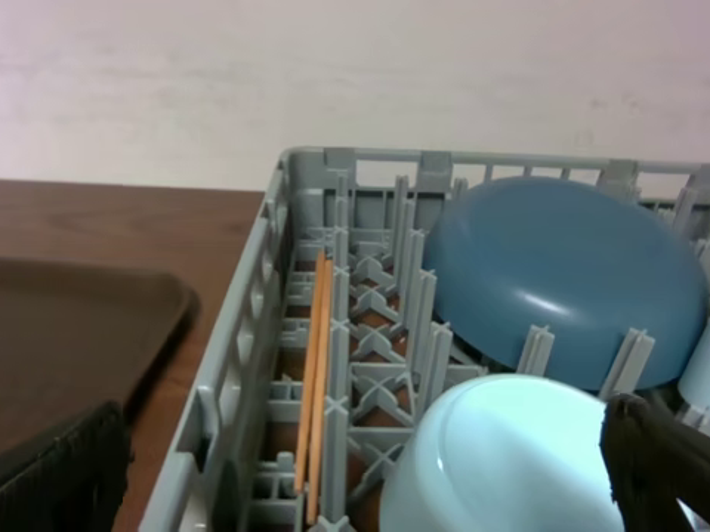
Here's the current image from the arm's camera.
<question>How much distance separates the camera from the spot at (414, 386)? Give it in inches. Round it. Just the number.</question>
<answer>13</answer>
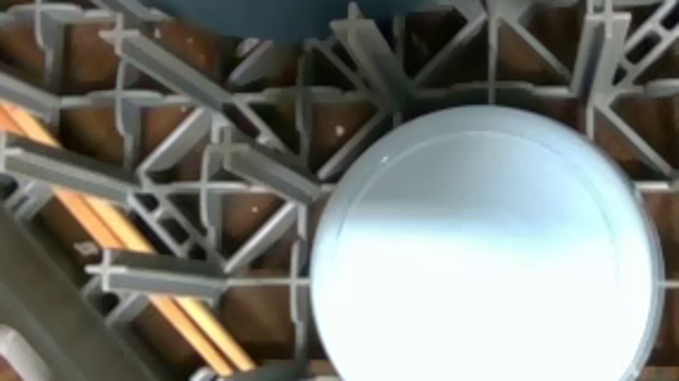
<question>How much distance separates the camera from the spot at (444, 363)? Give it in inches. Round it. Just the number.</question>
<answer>9</answer>
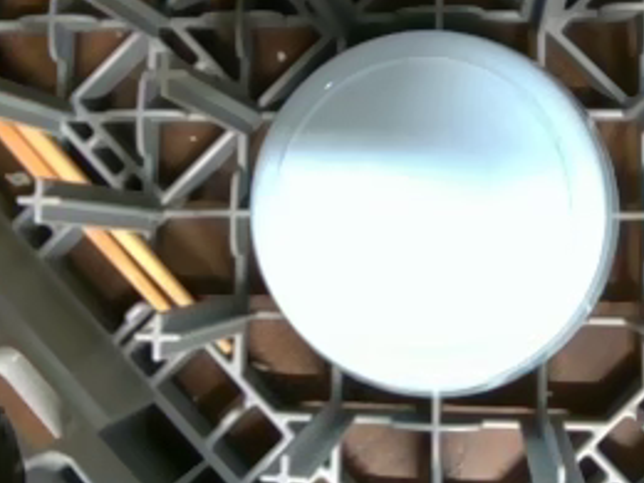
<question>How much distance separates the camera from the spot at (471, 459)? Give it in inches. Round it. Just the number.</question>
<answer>12</answer>
